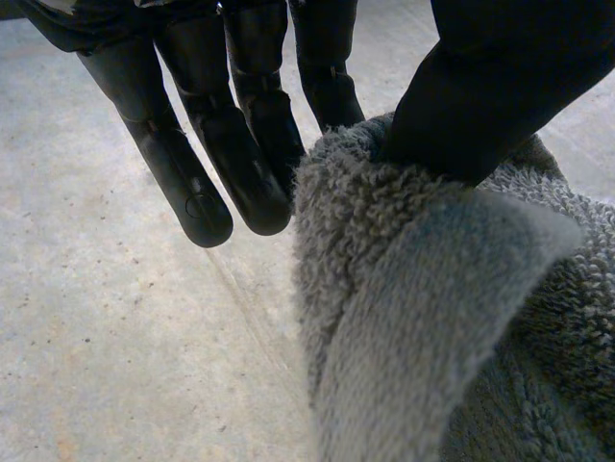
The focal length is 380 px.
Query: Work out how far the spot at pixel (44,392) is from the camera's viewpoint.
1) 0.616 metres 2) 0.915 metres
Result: 1)
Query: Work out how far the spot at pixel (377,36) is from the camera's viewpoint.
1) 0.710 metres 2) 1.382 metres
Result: 2)
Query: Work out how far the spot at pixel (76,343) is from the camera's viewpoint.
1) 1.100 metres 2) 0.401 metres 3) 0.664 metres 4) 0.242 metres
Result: 3)
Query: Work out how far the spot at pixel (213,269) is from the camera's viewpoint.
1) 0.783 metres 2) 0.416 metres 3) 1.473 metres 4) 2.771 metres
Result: 1)
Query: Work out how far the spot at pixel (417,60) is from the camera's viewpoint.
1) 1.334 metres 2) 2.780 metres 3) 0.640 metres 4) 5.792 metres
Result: 1)
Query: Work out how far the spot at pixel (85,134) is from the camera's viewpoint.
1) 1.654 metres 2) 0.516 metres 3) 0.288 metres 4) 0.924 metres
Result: 4)
